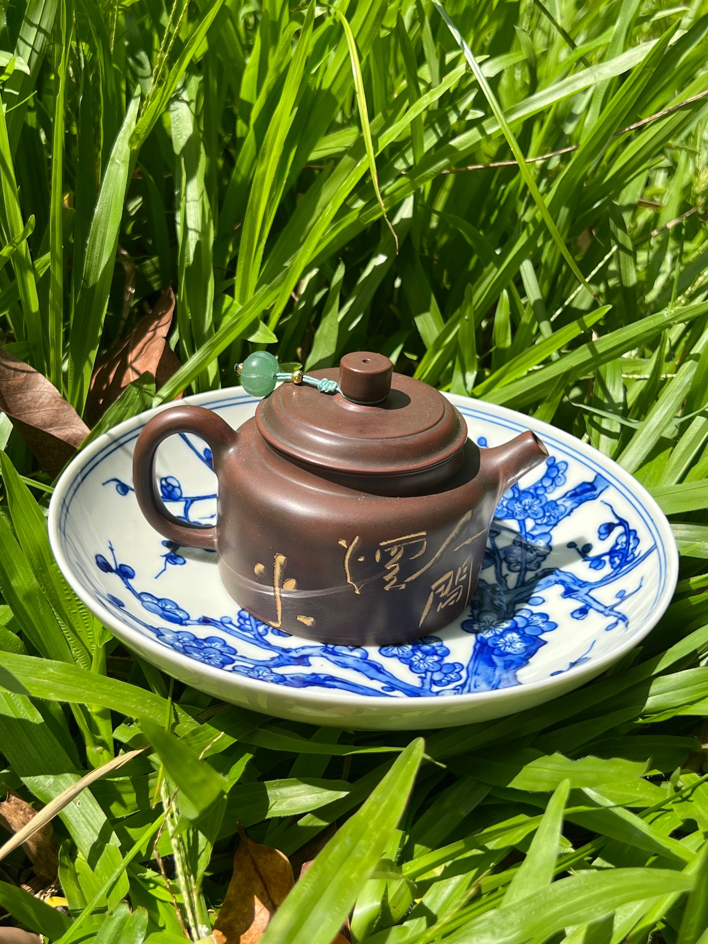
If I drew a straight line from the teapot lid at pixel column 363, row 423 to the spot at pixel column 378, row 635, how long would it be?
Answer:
around 7.4 centimetres
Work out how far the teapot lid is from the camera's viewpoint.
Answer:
around 41.6 centimetres
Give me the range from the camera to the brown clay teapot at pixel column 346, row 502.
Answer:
around 41.3 centimetres
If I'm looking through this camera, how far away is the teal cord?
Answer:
around 43.2 centimetres
